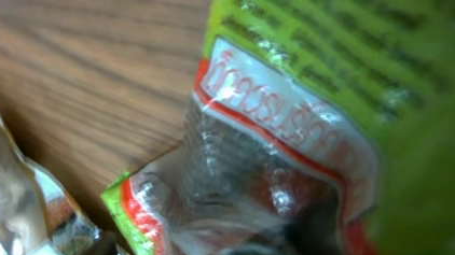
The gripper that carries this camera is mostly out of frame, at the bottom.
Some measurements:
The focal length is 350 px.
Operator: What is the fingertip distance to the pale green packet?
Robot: The distance separating the pale green packet from the fingertips is 63 mm.
